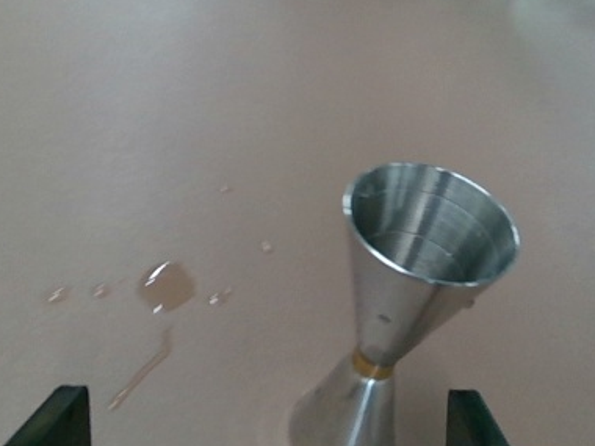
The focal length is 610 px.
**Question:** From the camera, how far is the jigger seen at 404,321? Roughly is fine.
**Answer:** 0.17 m.

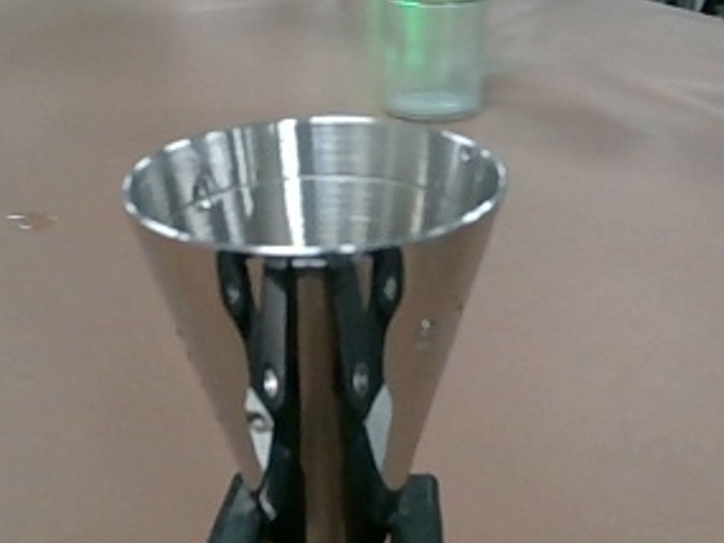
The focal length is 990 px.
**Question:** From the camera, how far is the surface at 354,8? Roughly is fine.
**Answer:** 1.00 m.

